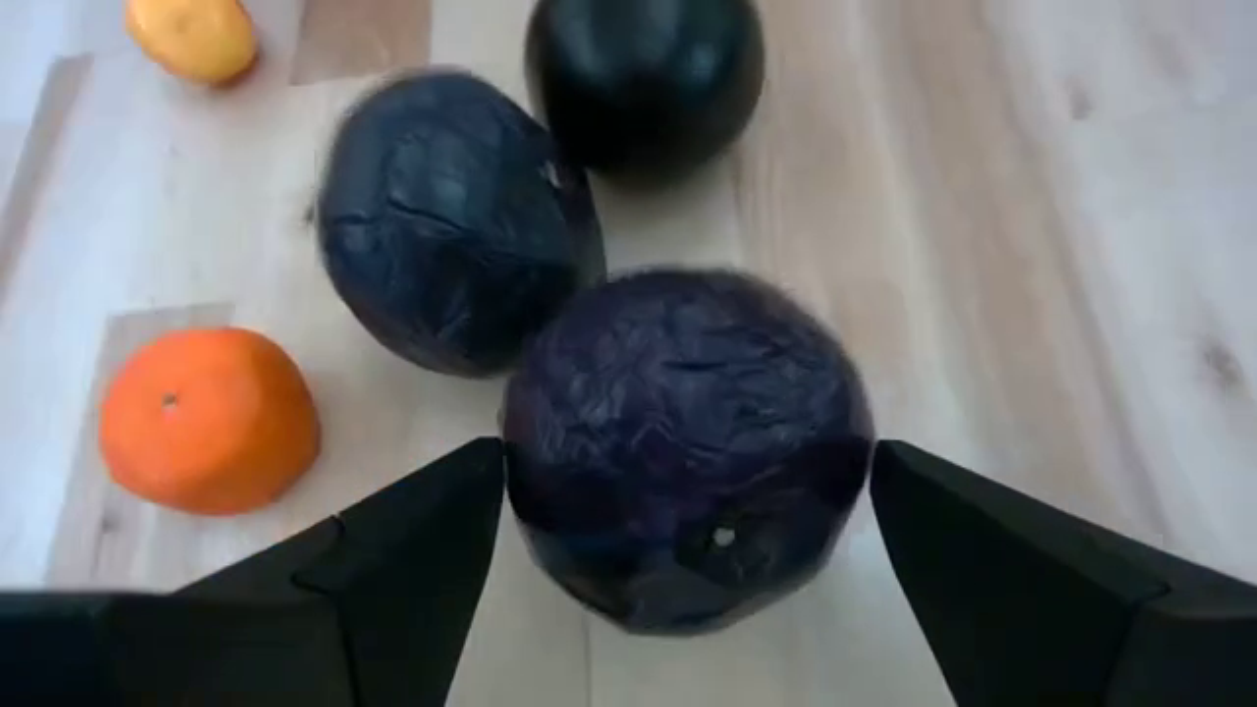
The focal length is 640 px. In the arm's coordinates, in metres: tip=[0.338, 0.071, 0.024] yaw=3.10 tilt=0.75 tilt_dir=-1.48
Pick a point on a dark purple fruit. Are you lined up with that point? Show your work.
Dark purple fruit: at (688, 421)
Going straight down, the gripper lands at: (692, 467)
Offset right in the picture ≈ 0.000 m
Offset up in the picture ≈ 0.002 m
Picture right, in the arm's axes = (cos(yaw), sin(yaw)) = (cos(3.10), sin(3.10)) = (-0.999, 0.042)
Picture up, in the arm's axes = (-sin(yaw), cos(yaw)) = (-0.042, -0.999)
Move = offset right · picture right + offset up · picture up = 0.000 · (-0.999, 0.042) + 0.002 · (-0.042, -0.999) = (0.000, -0.002) m
New position = tip + move = (0.338, 0.071) + (0.000, -0.002) = (0.338, 0.069) m
Length of the move = √(0.000² + (-0.002)²) = 0.002 m
Lined up (within 0.02 m)? 0.002 < 0.02, so yes
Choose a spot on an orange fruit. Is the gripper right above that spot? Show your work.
Orange fruit: at (207, 411)
Going straight down, the gripper lands at: (692, 467)
Offset right in the picture ≈ -0.100 m
Offset up in the picture ≈ 0.015 m
Picture right, in the arm's axes = (cos(yaw), sin(yaw)) = (cos(3.10), sin(3.10)) = (-0.999, 0.042)
Picture up, in the arm's axes = (-sin(yaw), cos(yaw)) = (-0.042, -0.999)
Move = offset right · picture right + offset up · picture up = -0.100 · (-0.999, 0.042) + 0.015 · (-0.042, -0.999) = (0.099, -0.019) m
New position = tip + move = (0.338, 0.071) + (0.099, -0.019) = (0.437, 0.052) m
Length of the move = √(0.099² + (-0.019)²) = 0.101 m
Lined up (within 0.02 m)? 0.101 ≥ 0.02, so no
